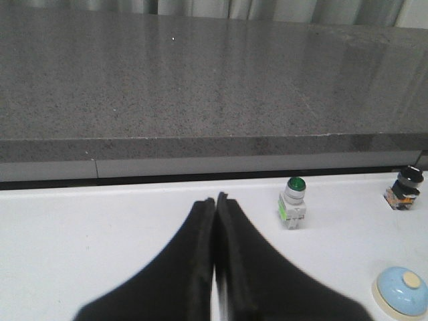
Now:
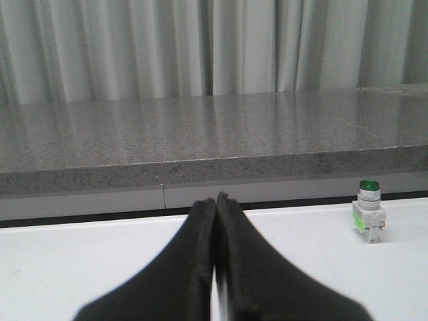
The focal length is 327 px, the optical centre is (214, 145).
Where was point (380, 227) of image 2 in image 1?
[300, 218]
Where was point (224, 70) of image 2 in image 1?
out of view
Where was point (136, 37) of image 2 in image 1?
out of view
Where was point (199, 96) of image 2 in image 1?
[141, 14]
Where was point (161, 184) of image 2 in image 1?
[92, 160]
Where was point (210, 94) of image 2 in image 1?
[154, 12]
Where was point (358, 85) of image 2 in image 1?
[312, 18]
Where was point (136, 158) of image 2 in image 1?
[63, 129]
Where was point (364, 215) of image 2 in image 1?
[287, 209]
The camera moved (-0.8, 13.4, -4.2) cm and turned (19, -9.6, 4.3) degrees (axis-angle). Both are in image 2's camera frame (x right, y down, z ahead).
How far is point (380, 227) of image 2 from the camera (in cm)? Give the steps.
In image 1: (300, 218)
Lens distortion: small
Corrected for the turn = (300, 218) rotated by (-19, 9.6, -4.3) degrees = (392, 345)
Parallax in y = 345 − 227 = 118 px
Pixels from centre = 345 − 145 = 200 px
Depth = (focal length × move down − pixels from centre × move ahead) / parallax = (327 × 13.4 − 200 × (-4.2)) / 118 = (4381.8 − (-840)) / 118 = 5221.8 / 118 = 44.3 cm
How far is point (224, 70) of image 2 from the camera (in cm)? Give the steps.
In image 1: out of view, so can't triangulate
Depth ≈ 110.3 cm
